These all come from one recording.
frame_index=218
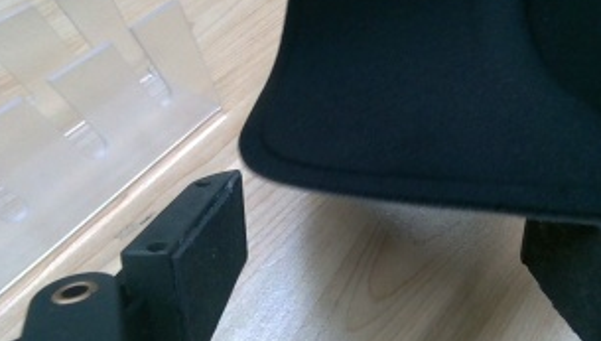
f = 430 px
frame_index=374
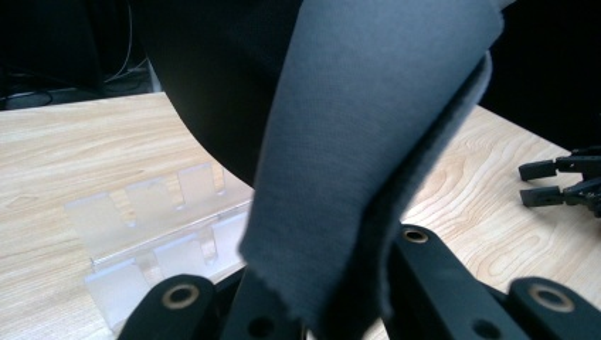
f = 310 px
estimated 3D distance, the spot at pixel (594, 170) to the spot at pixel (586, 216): 13.3 cm
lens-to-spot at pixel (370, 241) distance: 6.9 cm
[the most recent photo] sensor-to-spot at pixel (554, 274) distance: 38.7 cm
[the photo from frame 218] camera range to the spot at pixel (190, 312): 7.4 cm
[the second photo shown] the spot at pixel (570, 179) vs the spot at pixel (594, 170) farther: the spot at pixel (570, 179)
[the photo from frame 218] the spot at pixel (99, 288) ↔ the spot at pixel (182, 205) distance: 2.4 cm
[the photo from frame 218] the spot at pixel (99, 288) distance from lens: 6.8 cm
